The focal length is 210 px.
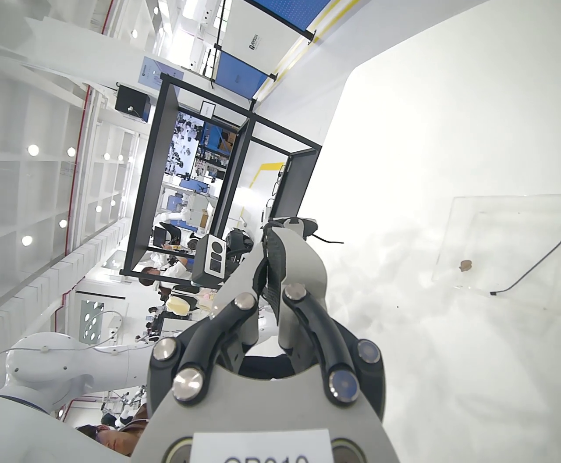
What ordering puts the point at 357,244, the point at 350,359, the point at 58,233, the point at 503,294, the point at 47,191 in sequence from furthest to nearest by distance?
the point at 58,233, the point at 47,191, the point at 357,244, the point at 503,294, the point at 350,359

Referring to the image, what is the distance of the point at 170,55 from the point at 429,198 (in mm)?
6064

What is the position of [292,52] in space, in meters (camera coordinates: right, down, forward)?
(0.271, -2.784, 3.164)

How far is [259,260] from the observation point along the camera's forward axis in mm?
111

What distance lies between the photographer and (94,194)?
451.6 cm

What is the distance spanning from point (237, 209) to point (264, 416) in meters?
3.849

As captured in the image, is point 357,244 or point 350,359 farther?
point 357,244

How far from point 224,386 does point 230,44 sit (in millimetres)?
4515

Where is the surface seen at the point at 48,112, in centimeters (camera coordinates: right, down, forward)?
(-368.3, -193.4, 311.2)

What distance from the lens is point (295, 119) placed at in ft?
8.358

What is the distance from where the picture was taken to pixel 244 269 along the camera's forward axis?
105 millimetres

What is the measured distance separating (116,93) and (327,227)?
4943 millimetres

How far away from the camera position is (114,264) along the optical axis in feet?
15.876

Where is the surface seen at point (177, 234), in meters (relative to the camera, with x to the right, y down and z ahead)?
(-1.107, 0.053, 2.404)

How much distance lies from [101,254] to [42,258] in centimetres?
109.1

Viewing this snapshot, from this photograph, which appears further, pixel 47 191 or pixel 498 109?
pixel 47 191

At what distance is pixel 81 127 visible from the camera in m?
3.812

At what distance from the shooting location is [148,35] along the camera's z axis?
400.7 centimetres

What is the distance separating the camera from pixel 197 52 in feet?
13.932

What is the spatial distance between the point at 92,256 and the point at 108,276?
57.3cm

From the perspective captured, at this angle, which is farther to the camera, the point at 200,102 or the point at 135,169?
the point at 135,169

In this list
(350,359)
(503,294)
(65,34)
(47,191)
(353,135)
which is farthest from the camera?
(47,191)

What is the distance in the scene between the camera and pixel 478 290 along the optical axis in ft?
0.696
